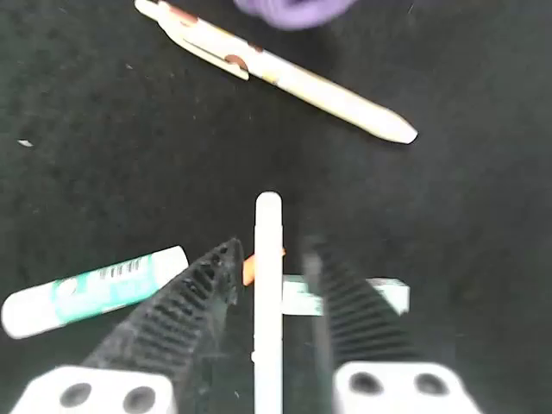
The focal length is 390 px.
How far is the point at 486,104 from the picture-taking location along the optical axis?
19.9 cm

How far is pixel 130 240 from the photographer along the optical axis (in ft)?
0.63

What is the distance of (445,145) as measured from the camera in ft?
0.66

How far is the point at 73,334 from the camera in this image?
19.1 cm

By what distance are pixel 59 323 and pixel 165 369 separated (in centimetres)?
12.9

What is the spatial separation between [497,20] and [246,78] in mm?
130

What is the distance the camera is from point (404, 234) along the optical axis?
202 millimetres

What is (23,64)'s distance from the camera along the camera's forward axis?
0.18 m

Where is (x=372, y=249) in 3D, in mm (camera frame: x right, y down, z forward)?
(46, 22, 201)

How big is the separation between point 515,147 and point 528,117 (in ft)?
0.05

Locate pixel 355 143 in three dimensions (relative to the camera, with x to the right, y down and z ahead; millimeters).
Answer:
(37, -32, 196)

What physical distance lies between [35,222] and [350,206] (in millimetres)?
153

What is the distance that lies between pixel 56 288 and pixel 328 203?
133 millimetres

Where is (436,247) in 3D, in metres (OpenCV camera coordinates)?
(0.080, 0.021, 0.203)

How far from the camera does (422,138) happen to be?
0.20m

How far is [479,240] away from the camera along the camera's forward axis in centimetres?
20.5

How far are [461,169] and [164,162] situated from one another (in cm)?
15.0

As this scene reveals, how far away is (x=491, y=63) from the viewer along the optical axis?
198mm
